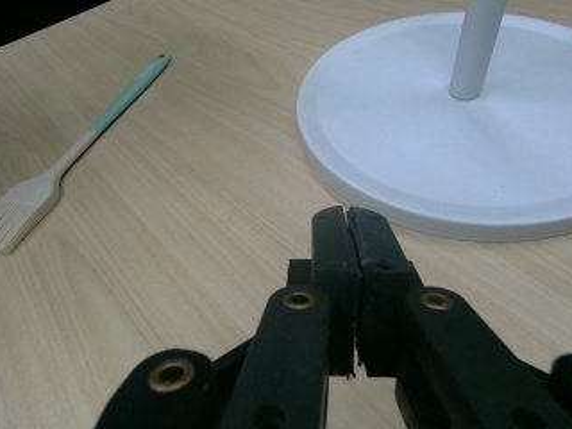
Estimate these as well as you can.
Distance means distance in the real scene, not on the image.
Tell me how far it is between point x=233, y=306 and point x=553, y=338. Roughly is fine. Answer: 13 cm
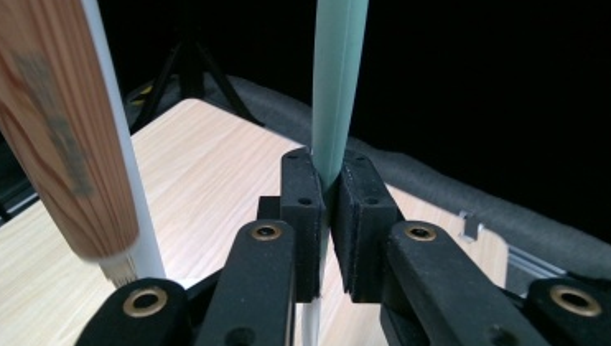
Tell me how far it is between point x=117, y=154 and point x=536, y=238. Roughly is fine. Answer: 157 cm
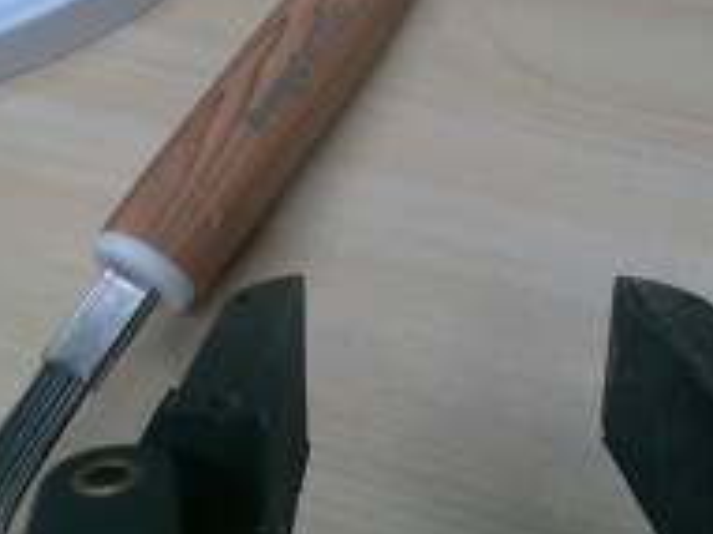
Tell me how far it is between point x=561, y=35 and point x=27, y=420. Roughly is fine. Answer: 14 cm
